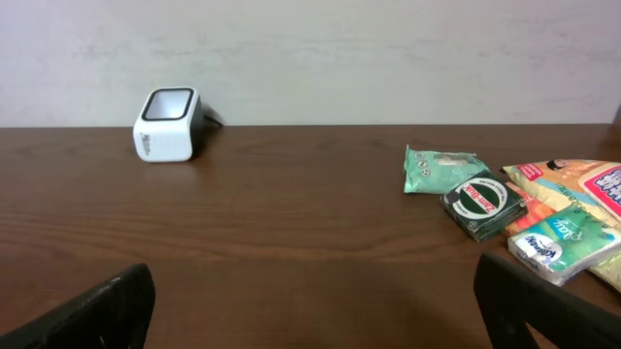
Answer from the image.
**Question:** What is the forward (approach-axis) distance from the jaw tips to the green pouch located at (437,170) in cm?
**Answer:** approximately 30.4 cm

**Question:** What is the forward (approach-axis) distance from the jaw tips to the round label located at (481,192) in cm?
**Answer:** approximately 24.5 cm

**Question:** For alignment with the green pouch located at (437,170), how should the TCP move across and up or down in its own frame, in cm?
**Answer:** 16.7 cm right, 9.6 cm down

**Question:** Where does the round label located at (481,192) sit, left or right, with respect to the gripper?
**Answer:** right

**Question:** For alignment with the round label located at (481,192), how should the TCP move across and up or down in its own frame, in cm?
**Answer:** 19.7 cm right, 9.7 cm down

